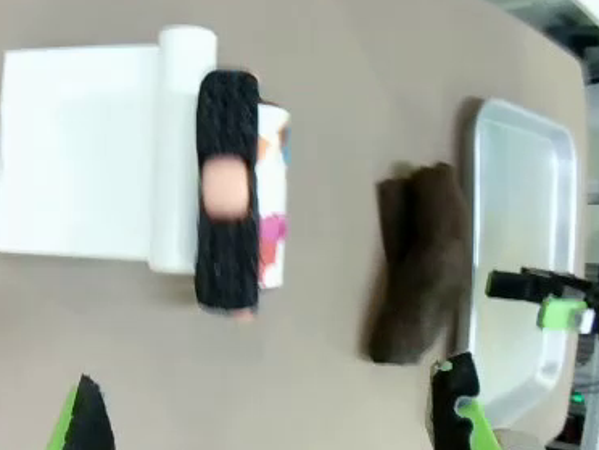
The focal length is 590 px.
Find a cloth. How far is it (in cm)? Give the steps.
Position in the image: (422, 262)
Endpoints: (410, 363), (431, 164)
Span in pixels = sqrt((431 - 410)^2 + (363 - 164)^2) = 200 px
Real span ≈ 16.7 cm
Distance = focal length * real span / span in pixels = 590 * 16.7 / 200 = 49.3 cm
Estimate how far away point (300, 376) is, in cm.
41.6
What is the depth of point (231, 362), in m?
0.38
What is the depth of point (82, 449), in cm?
11.0
